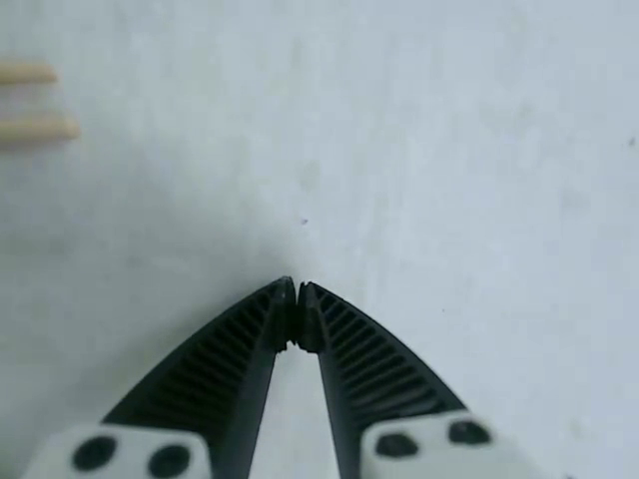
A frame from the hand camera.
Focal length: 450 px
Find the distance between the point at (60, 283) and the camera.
13.0 cm
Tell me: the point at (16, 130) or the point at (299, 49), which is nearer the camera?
the point at (16, 130)
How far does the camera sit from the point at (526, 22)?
17.0 cm
